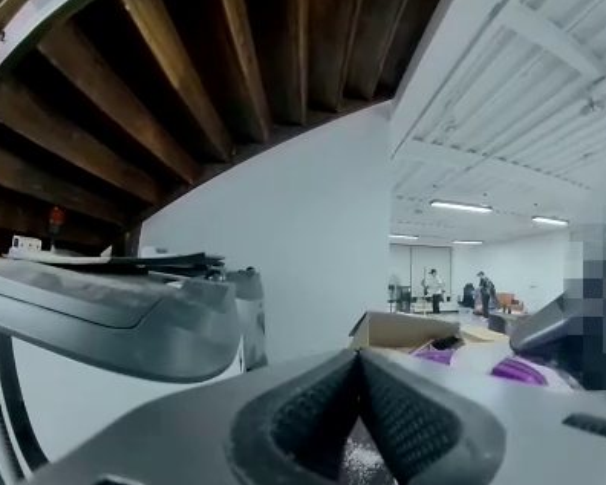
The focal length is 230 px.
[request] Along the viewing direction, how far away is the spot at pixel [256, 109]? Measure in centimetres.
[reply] 114.9 centimetres.
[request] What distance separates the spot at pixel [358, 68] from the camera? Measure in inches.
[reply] 48.5 inches.
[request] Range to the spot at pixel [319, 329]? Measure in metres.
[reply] 1.558 metres.
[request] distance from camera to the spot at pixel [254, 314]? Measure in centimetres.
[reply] 104.6 centimetres.
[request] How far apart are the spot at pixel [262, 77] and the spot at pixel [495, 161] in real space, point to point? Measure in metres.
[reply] 2.768 metres.
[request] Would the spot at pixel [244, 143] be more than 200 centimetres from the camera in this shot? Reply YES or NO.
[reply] NO.
